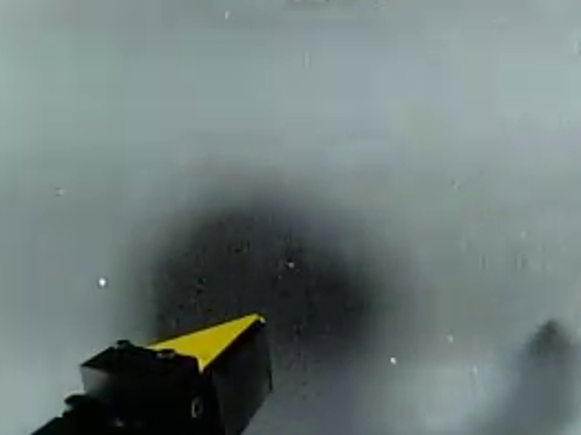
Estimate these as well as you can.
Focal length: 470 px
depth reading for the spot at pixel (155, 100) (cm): 14
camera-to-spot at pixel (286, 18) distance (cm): 13
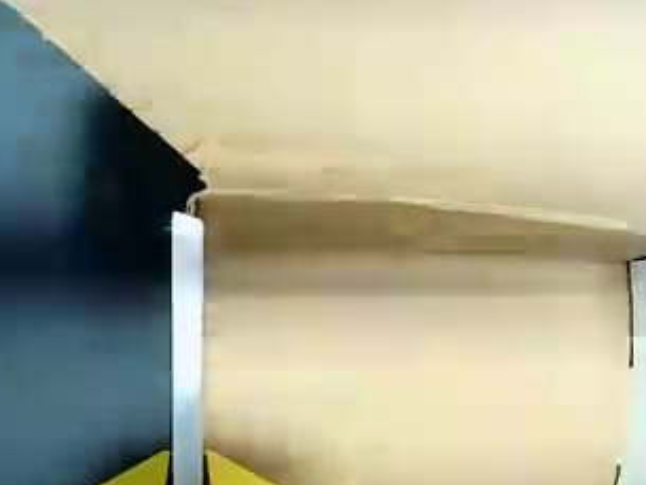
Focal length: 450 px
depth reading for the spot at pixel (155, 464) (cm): 9
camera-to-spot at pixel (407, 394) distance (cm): 12
